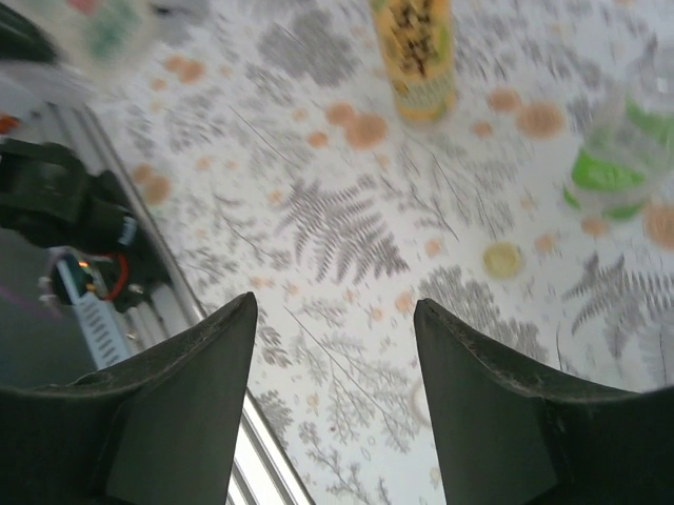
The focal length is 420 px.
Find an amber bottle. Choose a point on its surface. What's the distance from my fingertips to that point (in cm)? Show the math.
Where the fingertips would meet: at (334, 304), depth ≈ 14.9 cm
Amber bottle: at (413, 58), depth ≈ 33.9 cm
Forward = object depth - fingertip depth = 33.9 - 14.9 = 19.0 cm
Right of the fingertips ≈ 6.3 cm
Down from the fingertips ≈ -17.8 cm
Straight-line distance = sqrt(forward^2 + right^2 + down^2) = sqrt(19.0^2 + 6.3^2 + (-17.8)^2) = 26.8 cm
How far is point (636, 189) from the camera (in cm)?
27.8
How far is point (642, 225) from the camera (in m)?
0.34
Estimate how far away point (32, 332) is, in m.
0.49
